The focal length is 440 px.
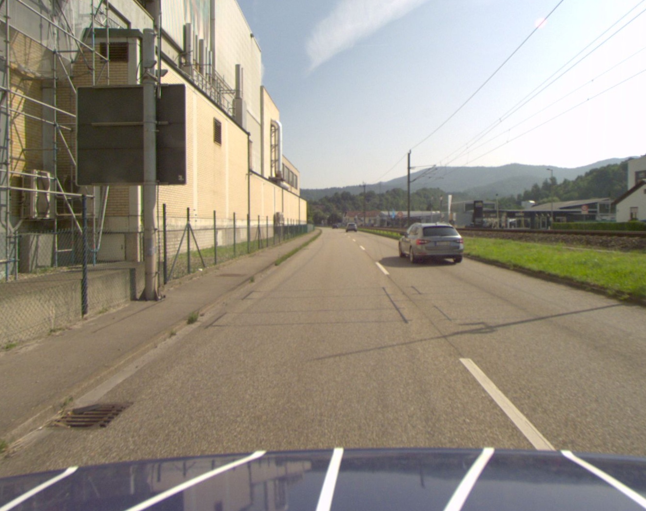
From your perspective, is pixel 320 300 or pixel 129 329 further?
pixel 320 300

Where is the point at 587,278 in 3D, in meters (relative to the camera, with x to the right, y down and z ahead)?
(5.94, 0.49, 9.75)

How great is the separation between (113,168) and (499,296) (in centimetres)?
837

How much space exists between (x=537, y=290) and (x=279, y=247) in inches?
789

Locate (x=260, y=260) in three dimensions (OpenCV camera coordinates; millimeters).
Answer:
(-2592, 191, 18785)

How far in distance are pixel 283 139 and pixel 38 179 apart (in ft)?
121

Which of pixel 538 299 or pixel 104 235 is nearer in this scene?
pixel 538 299

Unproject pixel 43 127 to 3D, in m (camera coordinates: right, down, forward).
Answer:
(-8.28, -3.83, 13.31)

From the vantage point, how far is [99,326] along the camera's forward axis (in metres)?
7.45

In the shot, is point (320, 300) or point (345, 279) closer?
point (320, 300)

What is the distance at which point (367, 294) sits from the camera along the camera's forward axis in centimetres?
1046

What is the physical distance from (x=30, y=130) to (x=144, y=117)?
6.54 metres

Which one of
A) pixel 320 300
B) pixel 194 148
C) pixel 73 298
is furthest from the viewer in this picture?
pixel 194 148

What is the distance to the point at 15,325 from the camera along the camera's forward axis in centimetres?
569

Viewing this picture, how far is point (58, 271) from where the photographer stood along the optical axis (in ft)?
43.1

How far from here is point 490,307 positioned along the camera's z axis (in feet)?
28.0

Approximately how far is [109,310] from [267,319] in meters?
2.73

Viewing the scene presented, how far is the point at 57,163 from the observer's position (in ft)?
45.2

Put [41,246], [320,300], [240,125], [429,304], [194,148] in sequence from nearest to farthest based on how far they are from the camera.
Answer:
1. [429,304]
2. [320,300]
3. [41,246]
4. [194,148]
5. [240,125]

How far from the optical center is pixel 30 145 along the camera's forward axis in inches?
503

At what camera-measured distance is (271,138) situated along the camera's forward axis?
46755 mm

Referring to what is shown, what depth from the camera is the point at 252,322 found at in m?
7.93

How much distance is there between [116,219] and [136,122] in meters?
5.97
